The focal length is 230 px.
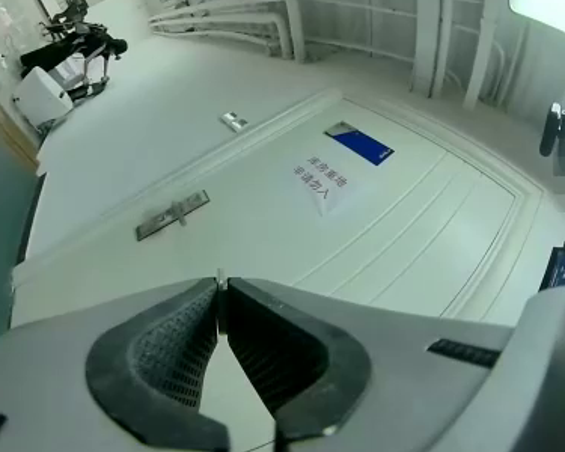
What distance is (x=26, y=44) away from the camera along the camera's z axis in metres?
1.26

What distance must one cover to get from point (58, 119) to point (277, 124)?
3.06 m

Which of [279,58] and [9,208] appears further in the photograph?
[279,58]

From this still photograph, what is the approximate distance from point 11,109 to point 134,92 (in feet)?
4.90

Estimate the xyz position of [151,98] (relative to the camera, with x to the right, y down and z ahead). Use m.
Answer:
(-1.110, -1.089, 1.535)

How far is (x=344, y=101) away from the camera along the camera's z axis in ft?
3.58

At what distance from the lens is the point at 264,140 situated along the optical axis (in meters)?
1.00

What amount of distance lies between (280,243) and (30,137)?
2.88 meters

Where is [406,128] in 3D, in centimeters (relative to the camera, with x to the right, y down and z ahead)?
(56.4, -39.3, 93.5)

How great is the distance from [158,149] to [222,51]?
5.386ft

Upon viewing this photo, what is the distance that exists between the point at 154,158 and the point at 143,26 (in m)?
5.84

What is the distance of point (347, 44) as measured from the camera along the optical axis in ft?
3.86

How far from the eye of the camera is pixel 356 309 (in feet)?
0.27

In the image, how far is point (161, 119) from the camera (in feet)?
4.20

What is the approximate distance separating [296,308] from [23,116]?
330.0 cm

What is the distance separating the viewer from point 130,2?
117.63 inches

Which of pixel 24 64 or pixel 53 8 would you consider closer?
pixel 24 64

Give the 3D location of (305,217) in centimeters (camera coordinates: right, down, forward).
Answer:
(7.5, -2.6, 77.9)

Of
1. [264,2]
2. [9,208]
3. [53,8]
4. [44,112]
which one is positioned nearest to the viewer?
[9,208]

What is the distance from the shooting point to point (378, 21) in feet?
3.55

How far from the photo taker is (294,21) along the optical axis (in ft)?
3.79

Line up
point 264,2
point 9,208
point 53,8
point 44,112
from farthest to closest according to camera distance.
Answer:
point 53,8 > point 44,112 > point 264,2 > point 9,208

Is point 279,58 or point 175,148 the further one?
point 279,58
